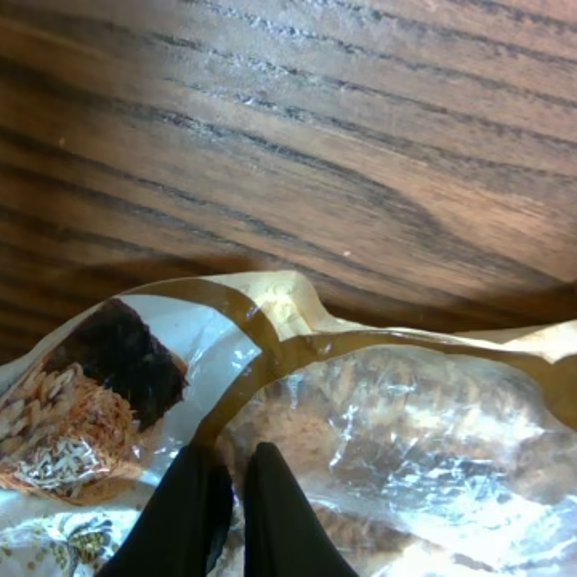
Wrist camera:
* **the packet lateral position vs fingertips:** right 60 millimetres
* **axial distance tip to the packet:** 9 millimetres
